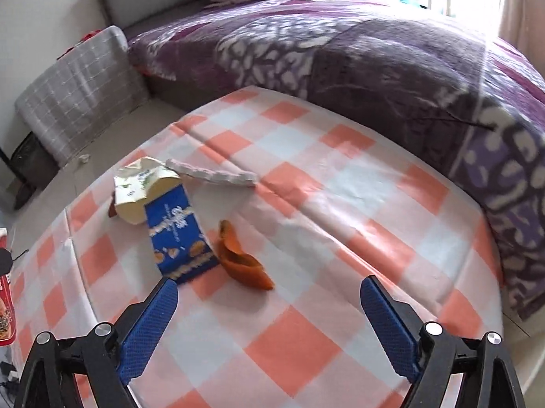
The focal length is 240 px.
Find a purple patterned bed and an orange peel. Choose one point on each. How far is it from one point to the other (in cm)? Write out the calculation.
Purple patterned bed: at (388, 72), depth ≈ 26.2 cm
Orange peel: at (245, 262), depth ≈ 20.0 cm
Difference in the image plane ≈ 29.7 cm
Depth difference = 26.2 − 20.0 = 6.2 cm
Total distance = √(difference in the image plane² + depth difference²) = √(29.7² + 6.2²) = 30.3 cm
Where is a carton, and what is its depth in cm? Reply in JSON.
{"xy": [141, 190], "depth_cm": 25.7}
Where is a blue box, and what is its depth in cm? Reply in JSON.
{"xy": [179, 234], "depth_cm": 22.1}
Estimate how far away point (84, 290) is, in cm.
22.1
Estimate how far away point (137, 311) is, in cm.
8.0
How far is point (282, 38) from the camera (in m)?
0.37
